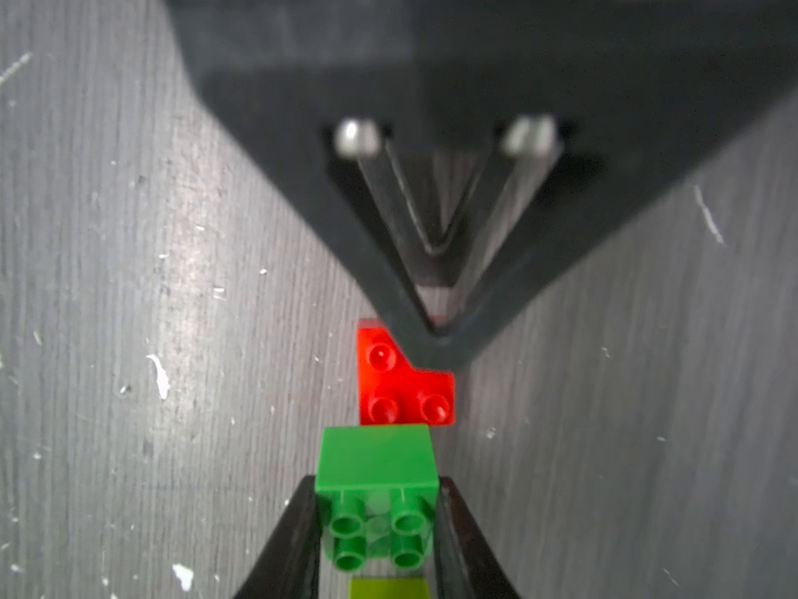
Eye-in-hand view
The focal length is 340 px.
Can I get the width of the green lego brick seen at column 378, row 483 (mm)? 30
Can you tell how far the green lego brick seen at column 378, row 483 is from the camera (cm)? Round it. 8
